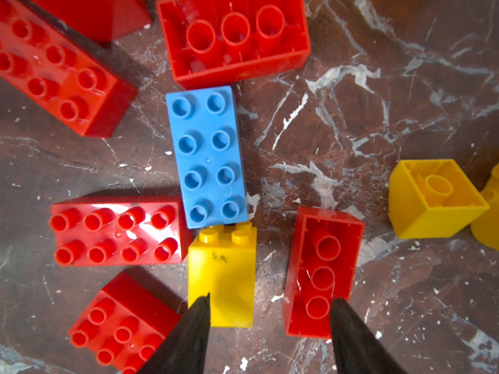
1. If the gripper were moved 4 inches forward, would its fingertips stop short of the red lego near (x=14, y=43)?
No.
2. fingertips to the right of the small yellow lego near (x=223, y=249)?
Yes.
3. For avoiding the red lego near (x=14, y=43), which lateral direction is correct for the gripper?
right
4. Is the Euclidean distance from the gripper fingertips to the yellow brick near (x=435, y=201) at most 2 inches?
No.
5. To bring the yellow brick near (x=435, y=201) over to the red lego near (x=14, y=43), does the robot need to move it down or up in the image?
up
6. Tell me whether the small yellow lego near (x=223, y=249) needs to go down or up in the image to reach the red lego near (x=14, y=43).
up
